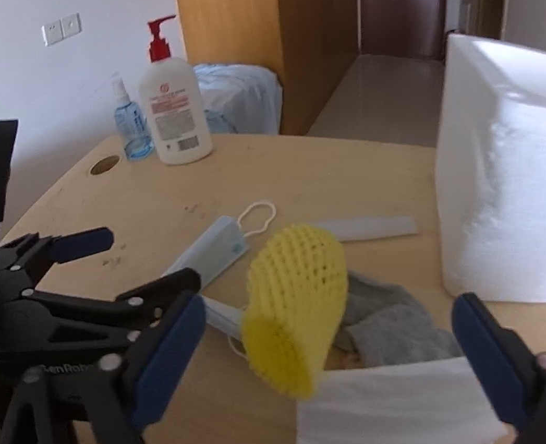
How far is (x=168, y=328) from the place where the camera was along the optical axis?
90mm

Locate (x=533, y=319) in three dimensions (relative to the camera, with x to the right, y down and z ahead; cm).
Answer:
(19.5, 8.0, 17.7)

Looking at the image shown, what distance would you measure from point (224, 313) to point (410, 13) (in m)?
3.899

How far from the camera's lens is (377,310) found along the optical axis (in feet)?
0.679

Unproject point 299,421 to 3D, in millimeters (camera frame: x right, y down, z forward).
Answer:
(9, 104, 143)

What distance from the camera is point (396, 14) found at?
290.3 cm

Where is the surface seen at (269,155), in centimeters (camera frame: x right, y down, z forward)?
(-0.5, -8.4, 40.4)

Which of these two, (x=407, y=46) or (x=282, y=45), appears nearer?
(x=282, y=45)

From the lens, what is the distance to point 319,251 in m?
0.170

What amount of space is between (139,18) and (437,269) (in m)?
1.593

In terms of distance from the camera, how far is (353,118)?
82.71 inches

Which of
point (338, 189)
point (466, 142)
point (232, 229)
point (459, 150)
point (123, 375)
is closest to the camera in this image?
point (123, 375)

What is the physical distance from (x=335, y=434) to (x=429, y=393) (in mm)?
52

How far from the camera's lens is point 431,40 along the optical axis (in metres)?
2.940

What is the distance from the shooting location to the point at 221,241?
0.263 m

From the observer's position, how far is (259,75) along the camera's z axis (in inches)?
55.60

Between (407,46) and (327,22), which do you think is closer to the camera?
(327,22)

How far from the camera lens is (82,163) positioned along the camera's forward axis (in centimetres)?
50.9

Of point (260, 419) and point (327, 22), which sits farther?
point (327, 22)

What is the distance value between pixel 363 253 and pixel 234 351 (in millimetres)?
132

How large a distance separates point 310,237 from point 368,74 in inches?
123.72

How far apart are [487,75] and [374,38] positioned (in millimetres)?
3864

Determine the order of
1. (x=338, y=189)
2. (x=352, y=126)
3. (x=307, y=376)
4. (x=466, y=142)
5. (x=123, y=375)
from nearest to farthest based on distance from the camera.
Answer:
(x=123, y=375) < (x=307, y=376) < (x=466, y=142) < (x=338, y=189) < (x=352, y=126)
